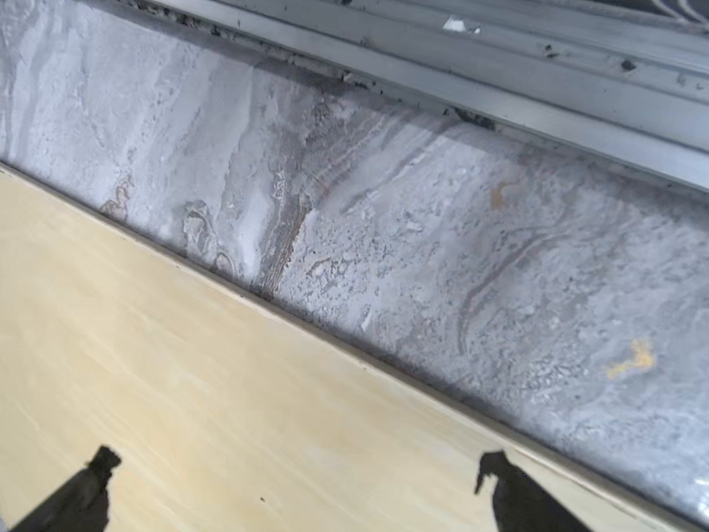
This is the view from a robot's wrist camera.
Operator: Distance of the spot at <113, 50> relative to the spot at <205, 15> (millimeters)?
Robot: 70mm
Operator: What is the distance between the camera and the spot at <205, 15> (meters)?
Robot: 0.181m
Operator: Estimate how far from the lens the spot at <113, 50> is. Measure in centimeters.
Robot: 20.7cm
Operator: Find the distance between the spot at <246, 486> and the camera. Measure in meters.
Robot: 0.203m
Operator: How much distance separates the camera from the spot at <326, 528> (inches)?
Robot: 7.4in
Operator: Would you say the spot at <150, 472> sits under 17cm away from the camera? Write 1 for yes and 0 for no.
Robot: 0
